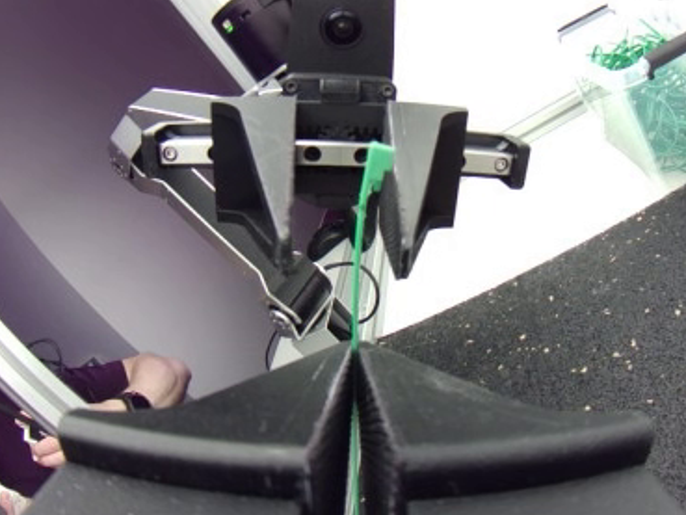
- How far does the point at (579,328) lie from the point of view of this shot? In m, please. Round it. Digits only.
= 0.35
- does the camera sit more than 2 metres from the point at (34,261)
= no
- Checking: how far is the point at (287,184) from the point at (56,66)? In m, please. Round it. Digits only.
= 1.85
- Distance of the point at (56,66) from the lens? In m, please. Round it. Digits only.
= 1.32
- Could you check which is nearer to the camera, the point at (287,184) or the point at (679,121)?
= point at (287,184)
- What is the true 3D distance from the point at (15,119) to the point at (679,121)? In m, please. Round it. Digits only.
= 1.78
